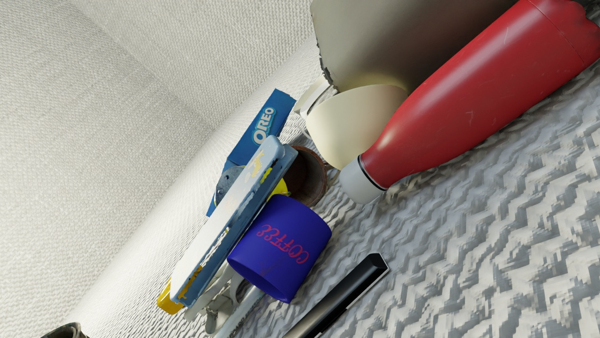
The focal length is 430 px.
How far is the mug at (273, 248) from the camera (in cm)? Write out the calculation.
Edge pixels: (307, 207), (255, 285)
Physical size: about 10.4 cm
Size in the image = sqrt((307 - 255)^2 + (285 - 207)^2) = 94 px
Depth = focal length * physical size / size in the image = 430 * 10.4 / 94 = 47.6 cm
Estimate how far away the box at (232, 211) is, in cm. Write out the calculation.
Edge pixels: (284, 144), (172, 301)
Physical size: about 20.7 cm
Size in the image = sqrt((284 - 172)^2 + (301 - 144)^2) = 193 px
Depth = focal length * physical size / size in the image = 430 * 20.7 / 193 = 46.1 cm
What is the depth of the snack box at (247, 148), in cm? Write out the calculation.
Edge pixels: (290, 95), (206, 214)
Physical size: about 29.9 cm
Size in the image = sqrt((290 - 206)^2 + (214 - 95)^2) = 146 px
Depth = focal length * physical size / size in the image = 430 * 29.9 / 146 = 88.1 cm
